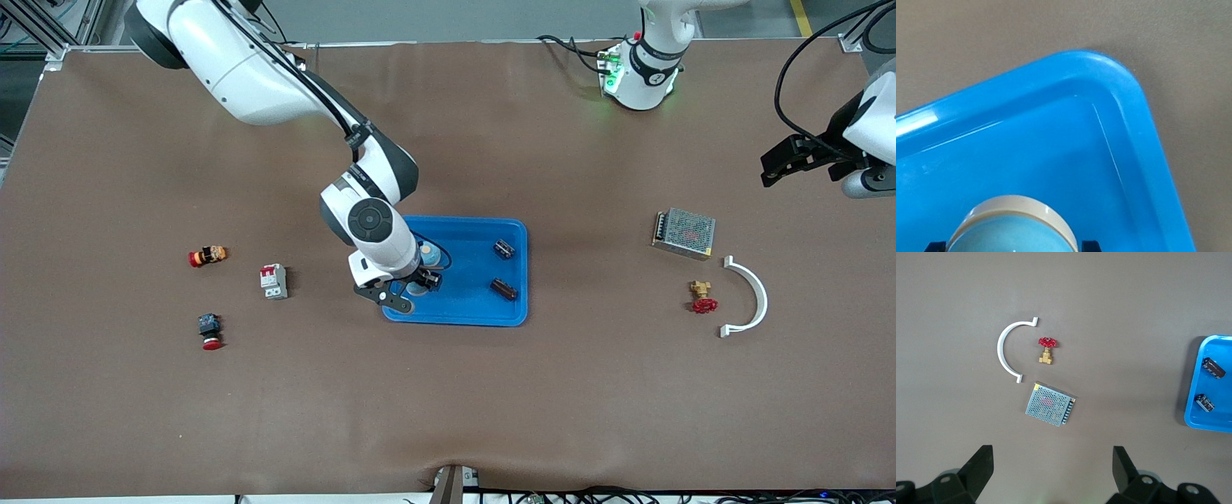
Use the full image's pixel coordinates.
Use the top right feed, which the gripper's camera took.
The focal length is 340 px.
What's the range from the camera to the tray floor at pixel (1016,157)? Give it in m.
Approximately 0.207 metres.
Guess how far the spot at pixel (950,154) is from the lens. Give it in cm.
Approximately 20.7 centimetres.
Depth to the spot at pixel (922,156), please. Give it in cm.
Approximately 20.7 centimetres.
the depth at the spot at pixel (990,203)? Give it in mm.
Approximately 143 millimetres.
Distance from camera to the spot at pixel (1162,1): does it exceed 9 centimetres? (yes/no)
Yes.
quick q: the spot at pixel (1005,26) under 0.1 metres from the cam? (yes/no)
No.
